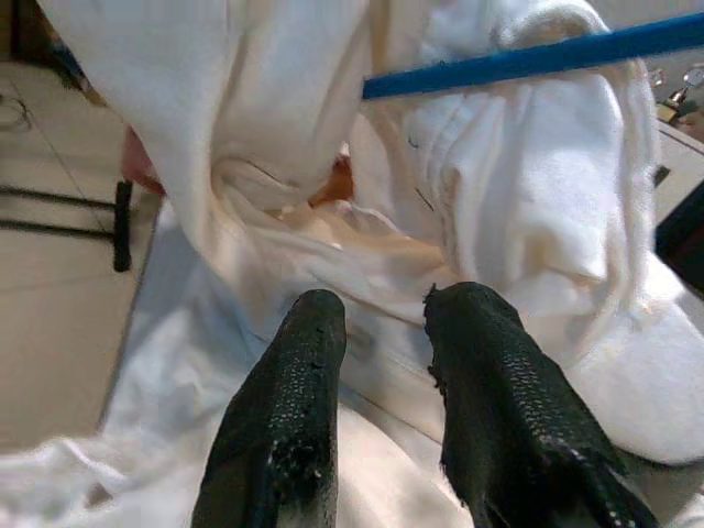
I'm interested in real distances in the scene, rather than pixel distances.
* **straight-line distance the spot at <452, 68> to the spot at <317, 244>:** 92 millimetres.
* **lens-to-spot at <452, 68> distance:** 121 millimetres.
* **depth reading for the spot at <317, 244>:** 188 millimetres.
